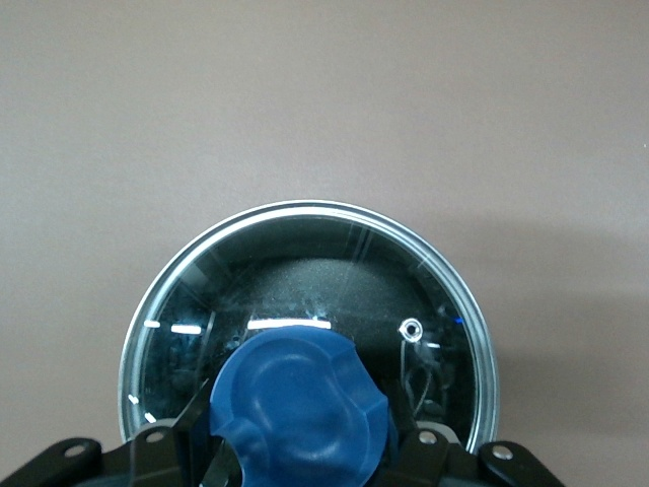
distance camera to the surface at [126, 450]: 4.3 in
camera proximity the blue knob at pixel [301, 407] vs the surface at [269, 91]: the blue knob at pixel [301, 407]
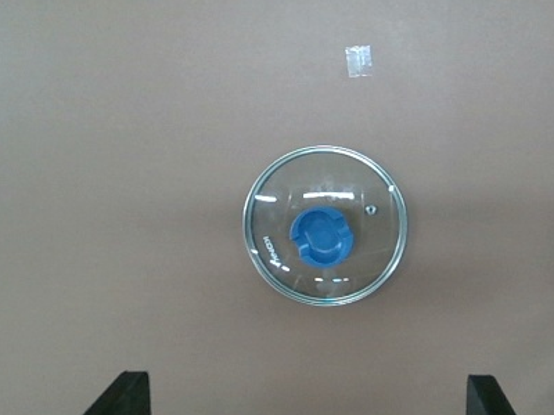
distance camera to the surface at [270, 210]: 22.6 in
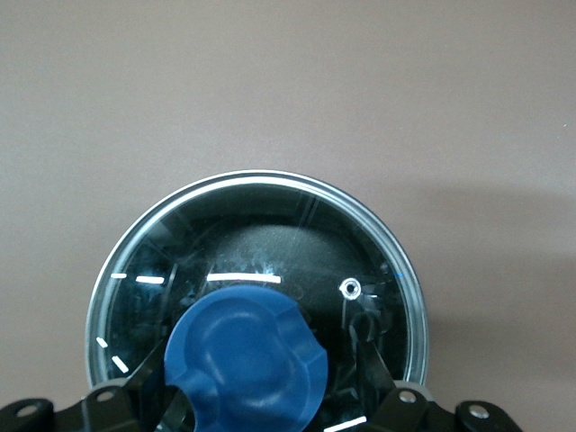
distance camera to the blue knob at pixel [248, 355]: 5.3 in
